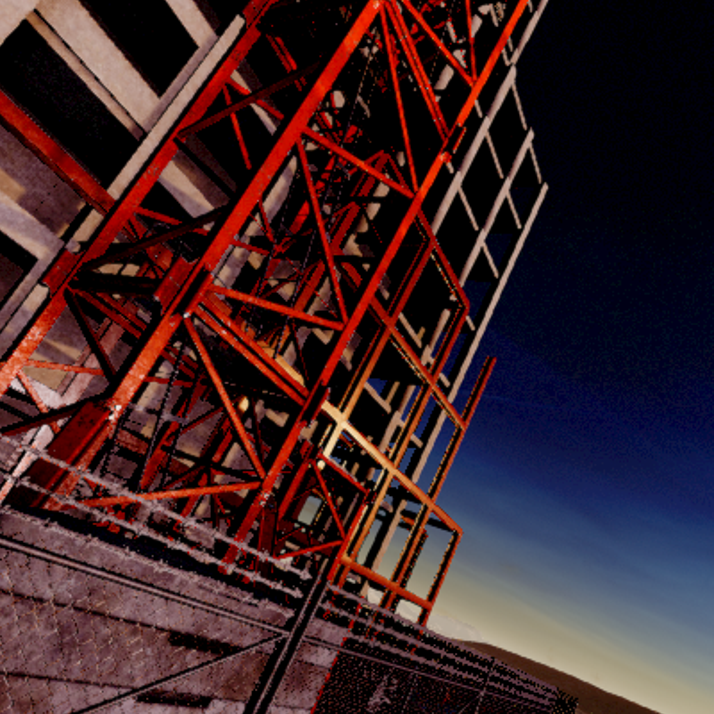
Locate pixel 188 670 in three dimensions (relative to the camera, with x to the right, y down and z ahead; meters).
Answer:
(-0.94, 1.76, 3.10)

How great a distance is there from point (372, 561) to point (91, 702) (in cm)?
2600

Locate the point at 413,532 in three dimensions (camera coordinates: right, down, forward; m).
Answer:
(2.53, 7.94, 24.61)

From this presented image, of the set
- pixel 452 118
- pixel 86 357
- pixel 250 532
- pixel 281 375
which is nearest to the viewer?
pixel 281 375

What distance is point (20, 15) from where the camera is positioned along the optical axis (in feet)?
50.3

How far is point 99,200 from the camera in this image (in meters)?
12.9

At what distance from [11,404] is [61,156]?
23.0 feet

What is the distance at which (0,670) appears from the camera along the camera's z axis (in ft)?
12.8

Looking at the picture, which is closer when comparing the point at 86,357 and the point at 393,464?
the point at 86,357

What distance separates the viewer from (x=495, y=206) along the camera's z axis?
33.9m

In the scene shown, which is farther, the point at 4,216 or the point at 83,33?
the point at 83,33

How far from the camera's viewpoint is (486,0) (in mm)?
11671

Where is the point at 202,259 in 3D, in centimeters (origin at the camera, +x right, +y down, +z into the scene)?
(-160, -97, 648)

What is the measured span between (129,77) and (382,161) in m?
7.36

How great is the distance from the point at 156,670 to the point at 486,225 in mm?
31625

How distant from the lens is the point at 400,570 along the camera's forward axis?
23864mm

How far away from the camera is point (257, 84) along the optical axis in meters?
25.7

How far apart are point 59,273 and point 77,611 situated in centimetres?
481

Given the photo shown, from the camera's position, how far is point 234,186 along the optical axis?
25290 millimetres

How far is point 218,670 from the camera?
17.5ft

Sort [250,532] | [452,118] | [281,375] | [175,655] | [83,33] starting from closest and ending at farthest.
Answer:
[175,655] < [281,375] < [452,118] < [83,33] < [250,532]

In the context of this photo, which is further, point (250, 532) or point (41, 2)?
point (250, 532)

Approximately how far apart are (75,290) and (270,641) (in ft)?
19.3
